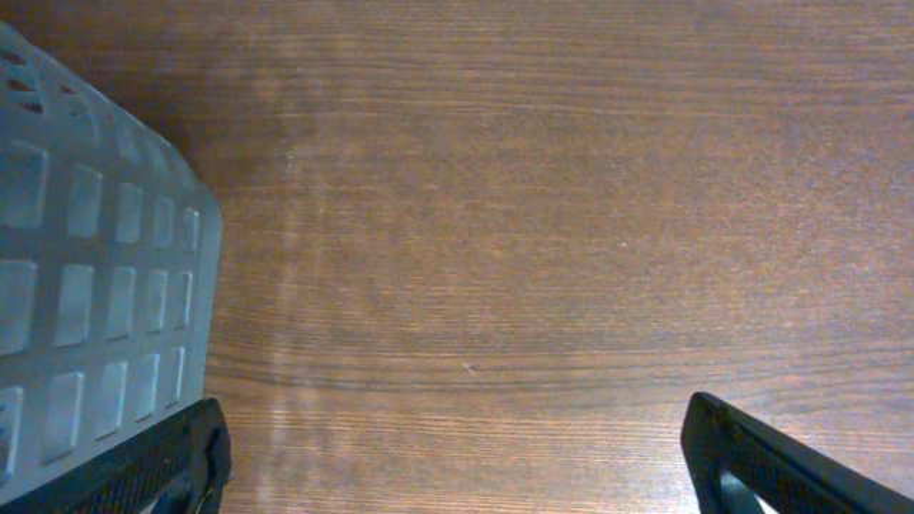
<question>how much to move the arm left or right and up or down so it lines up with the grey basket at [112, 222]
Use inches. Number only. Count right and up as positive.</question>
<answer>[-5.0, 0.4]</answer>
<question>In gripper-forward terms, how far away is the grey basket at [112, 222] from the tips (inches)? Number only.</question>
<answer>3.4</answer>
